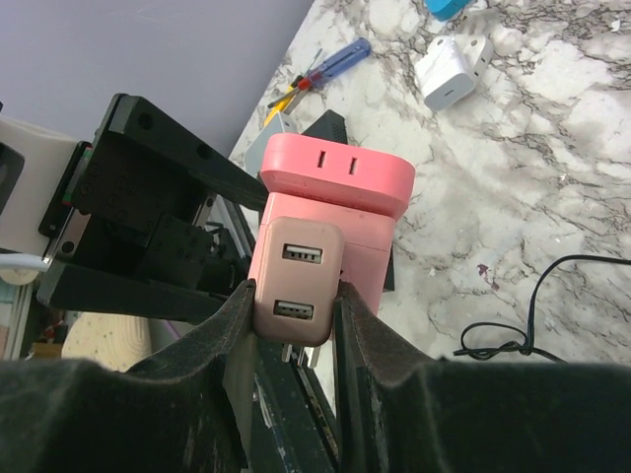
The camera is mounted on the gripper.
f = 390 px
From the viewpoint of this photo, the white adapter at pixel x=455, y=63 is 319 millimeters away.
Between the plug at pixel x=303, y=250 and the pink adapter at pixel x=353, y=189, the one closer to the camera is the plug.
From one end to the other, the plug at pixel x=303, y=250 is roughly 42 millimeters.
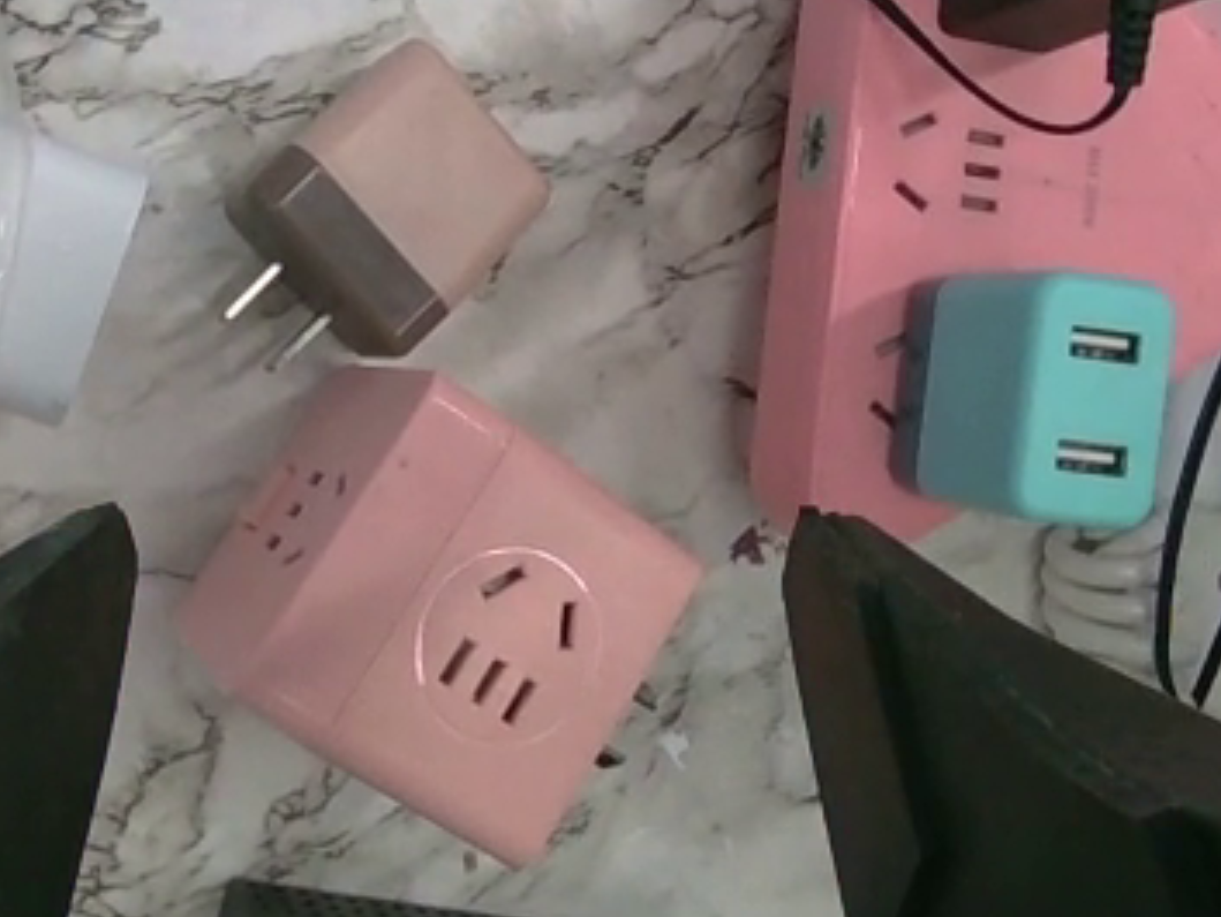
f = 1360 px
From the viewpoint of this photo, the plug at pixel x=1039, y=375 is 212 millimeters away.
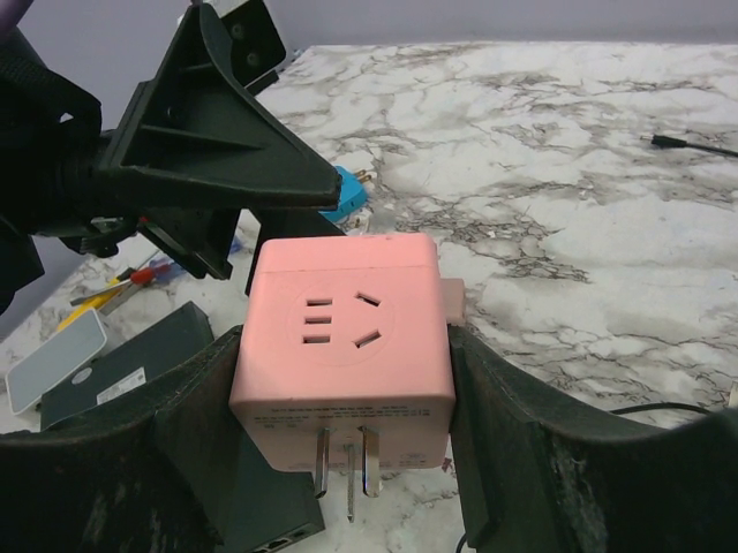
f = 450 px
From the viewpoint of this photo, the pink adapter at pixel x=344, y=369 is 117 millimeters away.
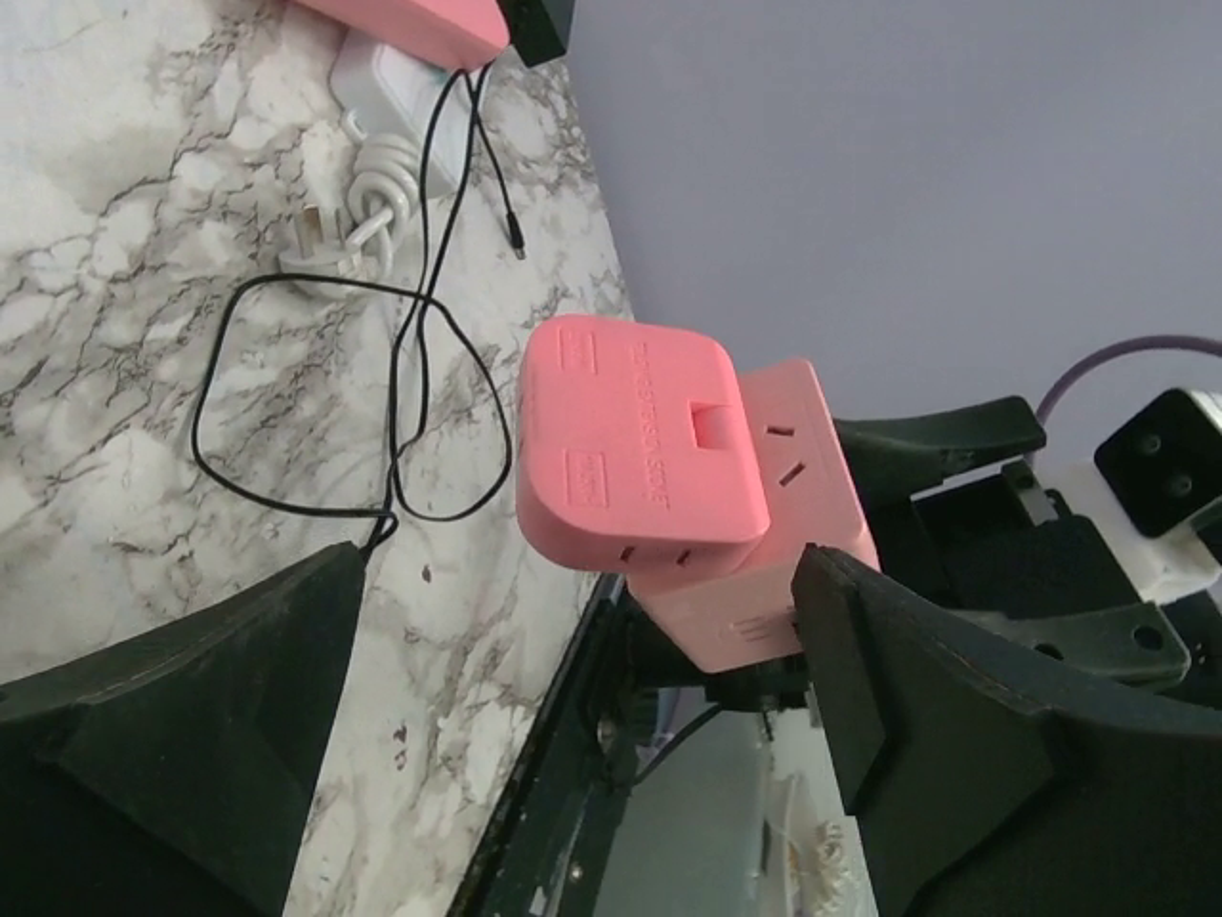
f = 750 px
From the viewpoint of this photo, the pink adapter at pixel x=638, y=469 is 161 millimeters away.
